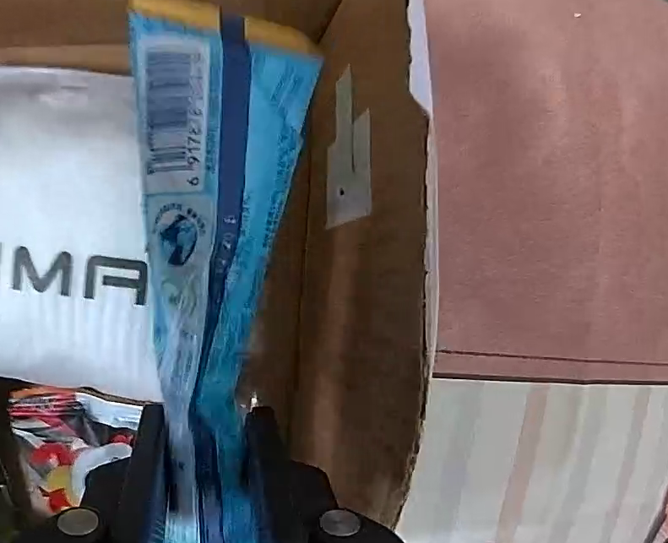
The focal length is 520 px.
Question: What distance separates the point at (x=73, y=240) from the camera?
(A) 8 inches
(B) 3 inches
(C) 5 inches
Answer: C

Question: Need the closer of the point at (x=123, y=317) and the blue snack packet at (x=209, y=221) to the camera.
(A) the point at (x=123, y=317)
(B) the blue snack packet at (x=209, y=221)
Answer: B

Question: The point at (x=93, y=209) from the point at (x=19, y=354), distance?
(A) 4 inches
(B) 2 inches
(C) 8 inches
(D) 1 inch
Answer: B

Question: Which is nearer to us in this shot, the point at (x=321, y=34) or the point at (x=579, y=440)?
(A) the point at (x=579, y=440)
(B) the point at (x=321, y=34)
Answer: B

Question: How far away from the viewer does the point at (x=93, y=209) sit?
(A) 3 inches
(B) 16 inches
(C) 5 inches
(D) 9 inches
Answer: C

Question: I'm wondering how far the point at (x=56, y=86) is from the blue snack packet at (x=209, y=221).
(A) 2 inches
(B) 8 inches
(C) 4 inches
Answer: C

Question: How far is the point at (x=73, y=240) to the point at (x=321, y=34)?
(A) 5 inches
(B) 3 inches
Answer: A

